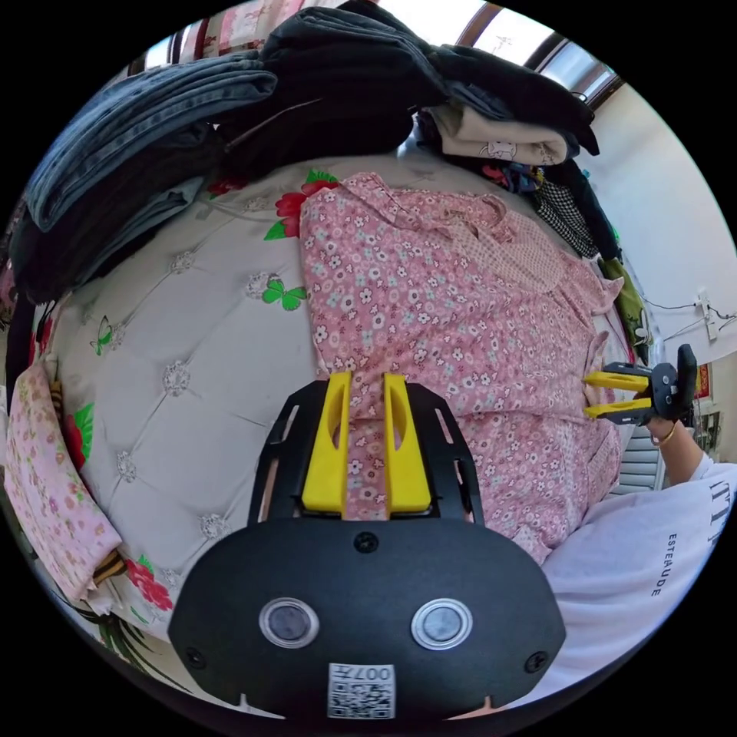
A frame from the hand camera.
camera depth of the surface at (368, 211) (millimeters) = 218
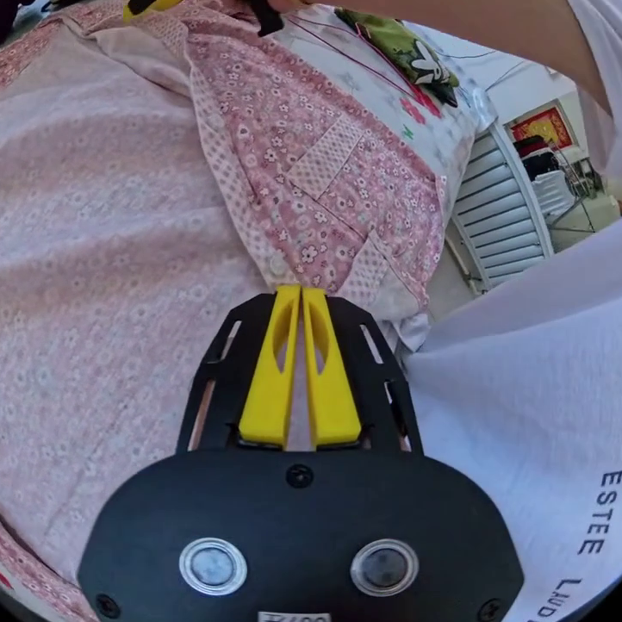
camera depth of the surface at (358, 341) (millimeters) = 93
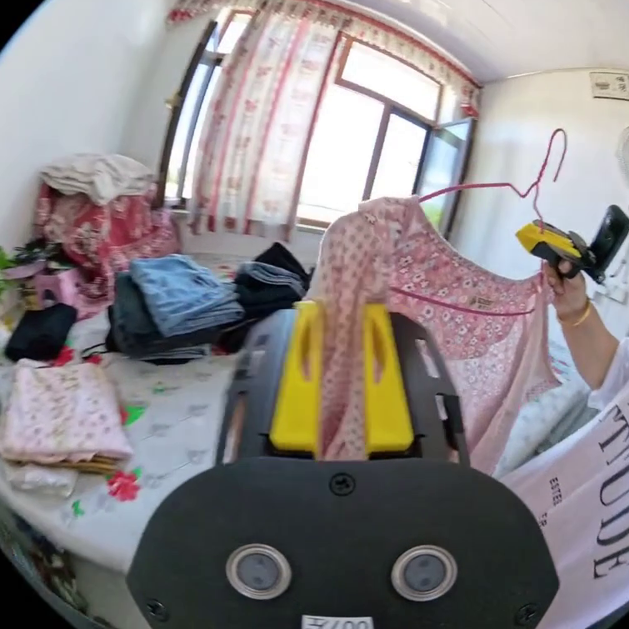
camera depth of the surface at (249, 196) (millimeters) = 1877
